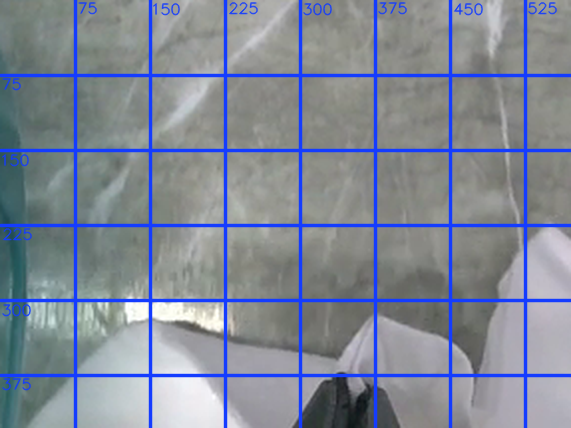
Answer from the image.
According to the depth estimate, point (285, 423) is 241 mm from the camera.
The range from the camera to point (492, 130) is 264 mm.
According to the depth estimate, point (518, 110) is 265 mm from the camera.
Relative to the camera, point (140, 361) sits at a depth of 249 mm.
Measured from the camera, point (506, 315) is 251 mm away.
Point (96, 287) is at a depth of 255 mm.
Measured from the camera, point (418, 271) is 257 mm away.
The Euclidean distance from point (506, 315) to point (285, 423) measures 81 mm.
